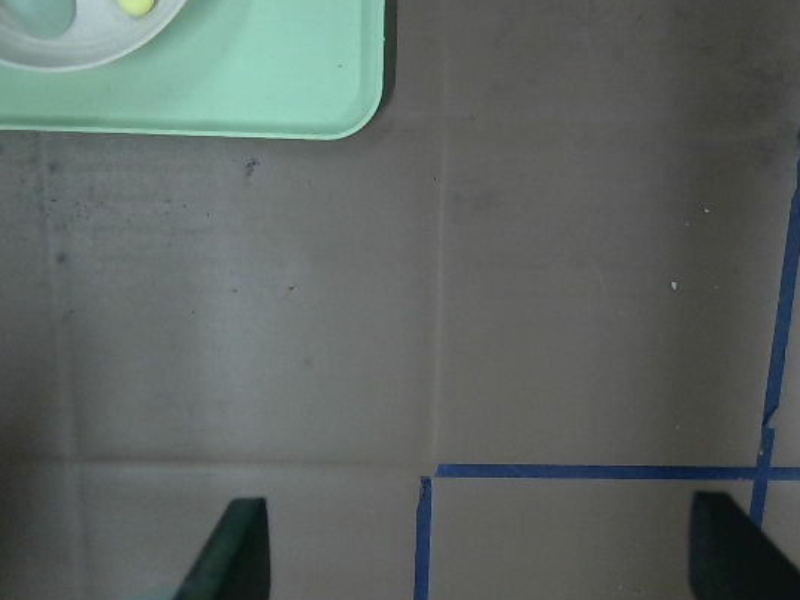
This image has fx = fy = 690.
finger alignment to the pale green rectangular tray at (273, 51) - 10.6 centimetres to the left and 15.9 centimetres up
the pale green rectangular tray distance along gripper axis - 27.7 centimetres
